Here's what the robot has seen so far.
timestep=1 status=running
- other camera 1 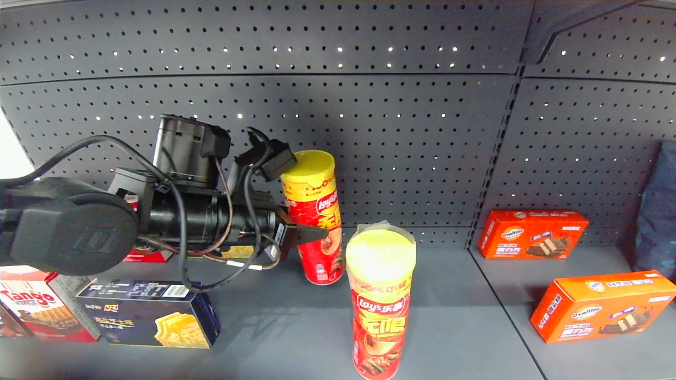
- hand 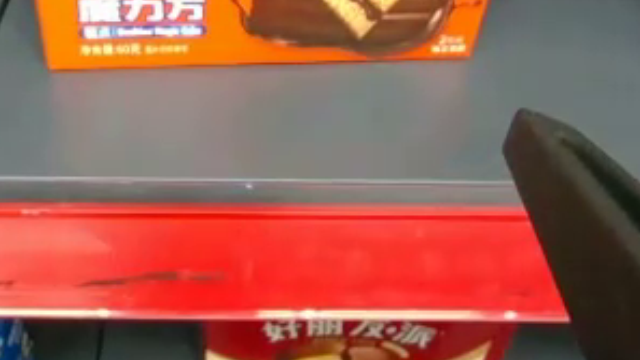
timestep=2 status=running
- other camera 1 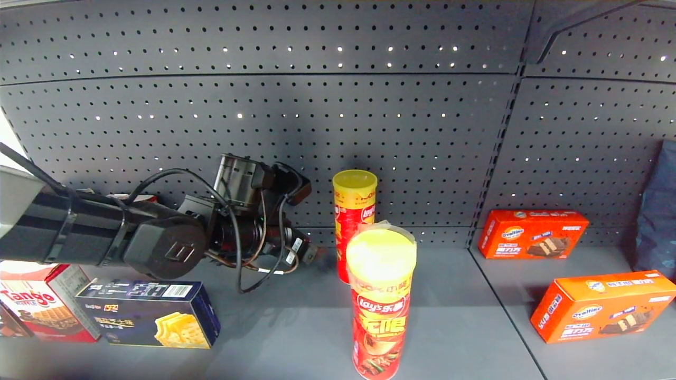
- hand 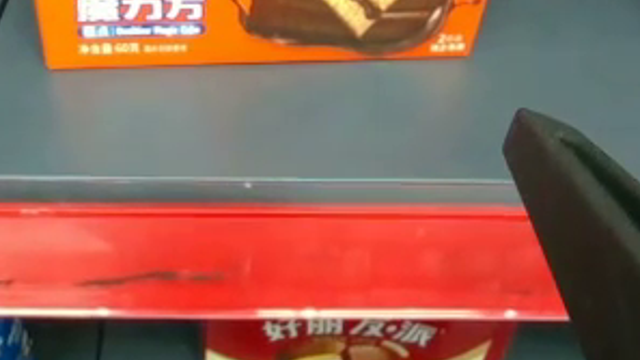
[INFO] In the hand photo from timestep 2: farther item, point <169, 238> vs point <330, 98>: point <330, 98>
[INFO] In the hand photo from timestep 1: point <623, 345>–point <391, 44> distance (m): 0.263
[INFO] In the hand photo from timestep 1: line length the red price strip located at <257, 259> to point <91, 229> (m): 0.062
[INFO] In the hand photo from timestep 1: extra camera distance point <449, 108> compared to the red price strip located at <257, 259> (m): 0.050
